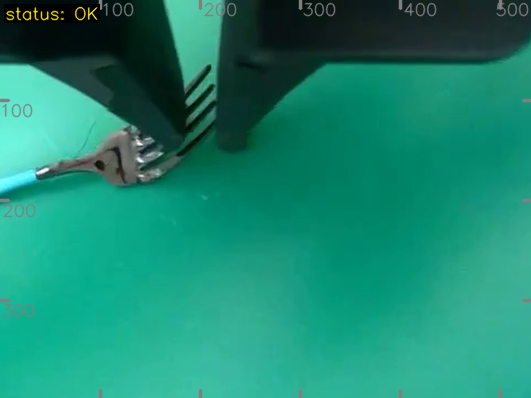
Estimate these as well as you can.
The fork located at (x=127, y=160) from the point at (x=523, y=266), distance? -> 103 mm
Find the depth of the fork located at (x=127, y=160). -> 106 mm
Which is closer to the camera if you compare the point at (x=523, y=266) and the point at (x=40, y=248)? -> The point at (x=523, y=266)
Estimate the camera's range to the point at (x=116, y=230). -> 108 mm
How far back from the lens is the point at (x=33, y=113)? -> 130 mm
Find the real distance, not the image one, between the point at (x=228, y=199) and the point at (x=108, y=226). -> 41 mm
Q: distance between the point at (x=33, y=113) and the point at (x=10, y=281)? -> 63 mm
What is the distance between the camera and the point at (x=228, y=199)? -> 101 mm
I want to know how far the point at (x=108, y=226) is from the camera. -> 109 mm
